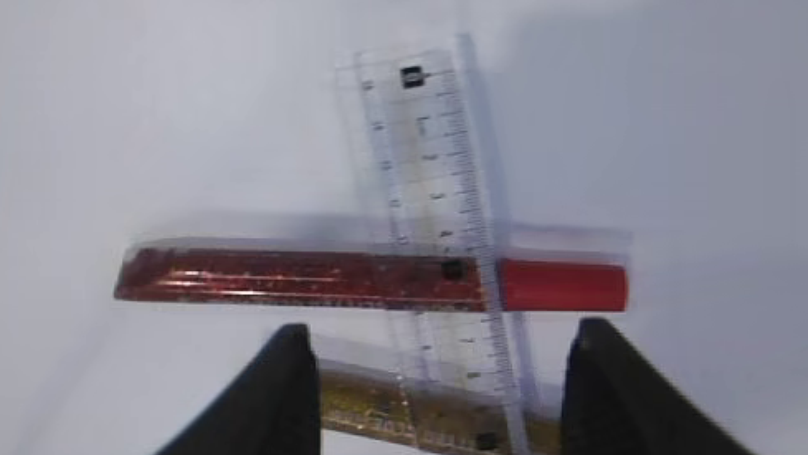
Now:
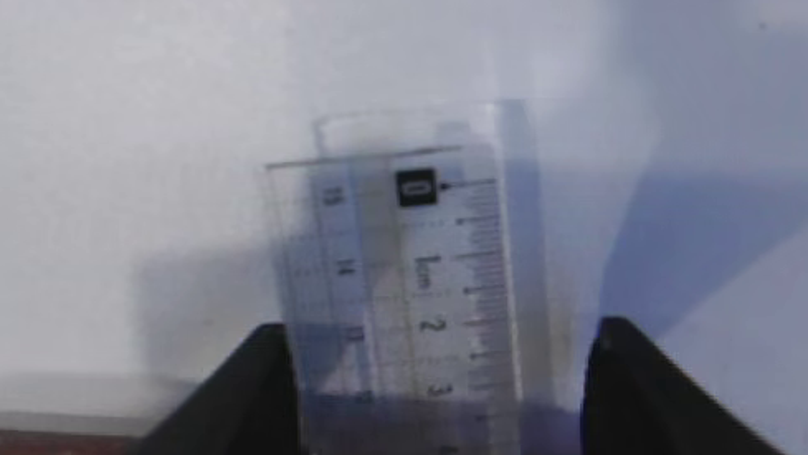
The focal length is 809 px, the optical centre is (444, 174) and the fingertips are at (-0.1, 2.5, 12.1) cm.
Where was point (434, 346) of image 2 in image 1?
[431, 169]
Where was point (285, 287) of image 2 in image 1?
[347, 140]
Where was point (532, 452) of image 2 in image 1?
[499, 248]
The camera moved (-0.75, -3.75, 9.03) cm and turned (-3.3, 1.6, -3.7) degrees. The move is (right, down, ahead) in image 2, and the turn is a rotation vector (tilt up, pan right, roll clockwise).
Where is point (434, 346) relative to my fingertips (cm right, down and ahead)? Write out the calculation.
Match in image 1: (431, 169)
Lens distortion: small
Without the rotation = (431, 169) rotated by (3.3, -1.6, 3.7) degrees = (410, 121)
Disparity in y = 121 - 346 = -225 px
Pixels from centre = 121 - 174 = -53 px
Depth = (focal length * move down - pixels from centre * move ahead) / disparity = (809 * (-3.75) - (-53) * 9.03) / (-225) = (-3033.75 - (-478.59)) / (-225) = -2555.16 / (-225) = 11.4 cm
Right of the camera = (x - centre x) * depth / focal length = (434 - 444) * 11.4 / 809 = -0.1 cm
Down from the camera = (y - centre y) * depth / focal length = (346 - 174) * 11.4 / 809 = 2.4 cm
Offset = (right, down, depth) - fingertips = (-0.1, 2.4, 11.4) - (-0.1, 2.5, 12.1) = (0.0, -0.1, -0.7) cm
Between the fingers? yes
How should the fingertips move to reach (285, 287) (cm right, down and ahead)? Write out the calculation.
Match in image 1: (347, 140)
Lens distortion: small
Without the rotation = (347, 140) rotated by (3.3, -1.6, 3.7) degrees = (327, 86)
Disparity in y = 86 - 287 = -201 px
Pixels from centre = 86 - 174 = -88 px
Depth = (focal length * move down - pixels from centre * move ahead) / disparity = (809 * (-3.75) - (-88) * 9.03) / (-201) = (-3033.75 - (-794.64)) / (-201) = -2239.11 / (-201) = 11.1 cm
Right of the camera = (x - centre x) * depth / focal length = (285 - 444) * 11.1 / 809 = -2.2 cm
Down from the camera = (y - centre y) * depth / focal length = (287 - 174) * 11.1 / 809 = 1.6 cm
Offset = (right, down, depth) - fingertips = (-2.2, 1.6, 11.1) - (-0.1, 2.5, 12.1) = (-2.1, -0.9, -1.0) cm
Between the fingers? maybe
